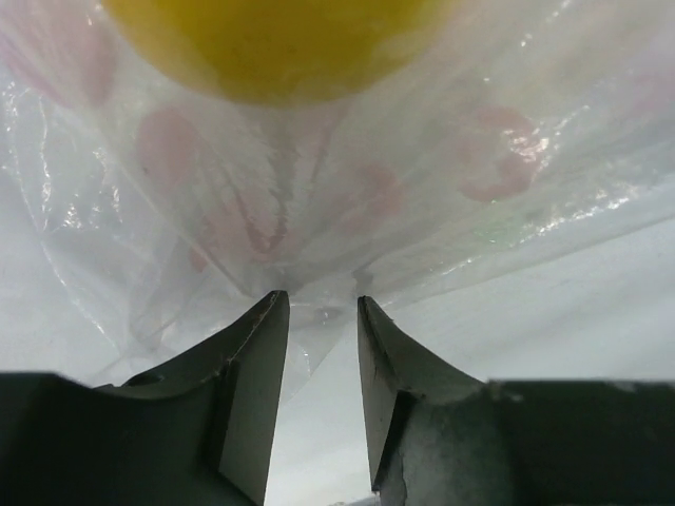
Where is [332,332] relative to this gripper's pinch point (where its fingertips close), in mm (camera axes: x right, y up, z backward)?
(4, -13, -17)

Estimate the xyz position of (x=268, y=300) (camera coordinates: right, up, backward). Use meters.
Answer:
(-0.021, -0.014, -0.133)

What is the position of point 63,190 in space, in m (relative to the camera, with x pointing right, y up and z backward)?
(-0.082, 0.020, -0.124)

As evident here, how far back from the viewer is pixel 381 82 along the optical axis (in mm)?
108

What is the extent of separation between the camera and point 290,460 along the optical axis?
0.759 ft

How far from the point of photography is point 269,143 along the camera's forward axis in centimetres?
11.8

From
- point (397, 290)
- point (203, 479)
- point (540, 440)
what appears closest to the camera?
point (540, 440)

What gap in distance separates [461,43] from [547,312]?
11.1 centimetres

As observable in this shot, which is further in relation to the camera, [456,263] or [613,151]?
[456,263]

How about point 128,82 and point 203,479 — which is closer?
point 203,479

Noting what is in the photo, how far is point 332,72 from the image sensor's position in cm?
10.7

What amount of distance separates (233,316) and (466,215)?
92mm

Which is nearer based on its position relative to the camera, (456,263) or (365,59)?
(365,59)

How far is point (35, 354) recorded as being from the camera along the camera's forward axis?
16.9 cm

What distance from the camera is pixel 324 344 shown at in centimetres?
17.1

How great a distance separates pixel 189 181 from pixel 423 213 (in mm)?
73

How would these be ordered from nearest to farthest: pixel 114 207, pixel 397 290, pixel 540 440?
1. pixel 540 440
2. pixel 114 207
3. pixel 397 290

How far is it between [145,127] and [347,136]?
0.058 metres

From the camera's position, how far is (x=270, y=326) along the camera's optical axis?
114 millimetres

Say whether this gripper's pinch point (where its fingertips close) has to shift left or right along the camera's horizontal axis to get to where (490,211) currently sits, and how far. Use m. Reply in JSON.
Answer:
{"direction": "right", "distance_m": 0.055}

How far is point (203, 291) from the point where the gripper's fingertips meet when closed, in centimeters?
4.3

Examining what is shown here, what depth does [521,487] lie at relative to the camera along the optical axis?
0.028m

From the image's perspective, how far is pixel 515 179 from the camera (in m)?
0.127

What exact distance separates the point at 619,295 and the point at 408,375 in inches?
5.00

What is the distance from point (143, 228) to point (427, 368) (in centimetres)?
10.1

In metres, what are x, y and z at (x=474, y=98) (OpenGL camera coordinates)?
(0.037, 0.043, -0.111)

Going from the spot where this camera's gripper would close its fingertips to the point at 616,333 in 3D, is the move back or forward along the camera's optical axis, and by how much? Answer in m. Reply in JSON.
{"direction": "forward", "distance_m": 0.024}
